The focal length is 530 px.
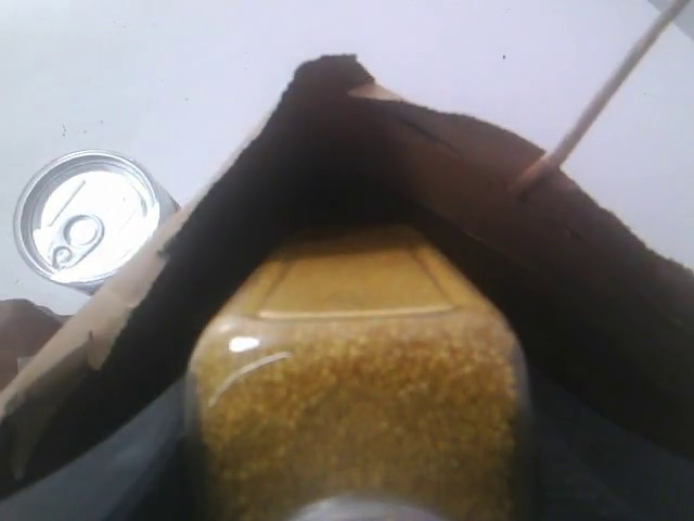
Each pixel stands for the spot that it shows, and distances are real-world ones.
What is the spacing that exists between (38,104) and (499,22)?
0.372m

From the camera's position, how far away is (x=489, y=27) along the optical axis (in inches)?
17.47

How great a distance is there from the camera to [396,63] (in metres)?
0.432

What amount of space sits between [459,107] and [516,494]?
0.389m

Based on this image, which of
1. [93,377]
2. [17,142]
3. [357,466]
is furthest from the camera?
[17,142]

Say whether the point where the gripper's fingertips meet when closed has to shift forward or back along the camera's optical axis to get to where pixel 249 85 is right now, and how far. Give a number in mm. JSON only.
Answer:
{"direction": "forward", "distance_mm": 303}

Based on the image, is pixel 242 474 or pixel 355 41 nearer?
pixel 242 474

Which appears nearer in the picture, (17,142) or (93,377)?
(93,377)

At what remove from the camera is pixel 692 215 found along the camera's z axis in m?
0.408

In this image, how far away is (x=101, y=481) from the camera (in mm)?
63

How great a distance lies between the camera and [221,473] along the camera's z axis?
0.070 metres

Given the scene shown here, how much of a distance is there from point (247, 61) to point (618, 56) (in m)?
0.302

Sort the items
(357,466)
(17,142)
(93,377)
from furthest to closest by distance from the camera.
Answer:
(17,142) > (93,377) > (357,466)

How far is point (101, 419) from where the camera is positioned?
0.453ft

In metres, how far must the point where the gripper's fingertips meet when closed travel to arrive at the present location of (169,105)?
0.353

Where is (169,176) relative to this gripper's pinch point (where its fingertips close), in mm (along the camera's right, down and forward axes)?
(-132, -79, 279)

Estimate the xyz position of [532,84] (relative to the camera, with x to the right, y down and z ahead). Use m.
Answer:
(0.150, -0.123, 0.432)

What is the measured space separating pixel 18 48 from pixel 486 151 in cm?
43.1

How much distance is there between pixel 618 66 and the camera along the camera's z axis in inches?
17.22

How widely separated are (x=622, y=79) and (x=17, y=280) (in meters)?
0.478

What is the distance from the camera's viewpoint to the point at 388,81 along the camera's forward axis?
427 mm

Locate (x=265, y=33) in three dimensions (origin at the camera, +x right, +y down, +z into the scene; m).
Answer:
(-0.065, -0.165, 0.435)

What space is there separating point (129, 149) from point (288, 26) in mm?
160

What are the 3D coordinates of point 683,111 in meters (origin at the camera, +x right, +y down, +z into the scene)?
(0.270, -0.100, 0.431)

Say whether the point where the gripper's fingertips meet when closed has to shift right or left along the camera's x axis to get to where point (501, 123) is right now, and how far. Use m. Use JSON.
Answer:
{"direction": "right", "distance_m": 0.120}

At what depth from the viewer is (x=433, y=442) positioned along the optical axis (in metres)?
0.067

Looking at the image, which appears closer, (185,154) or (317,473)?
(317,473)
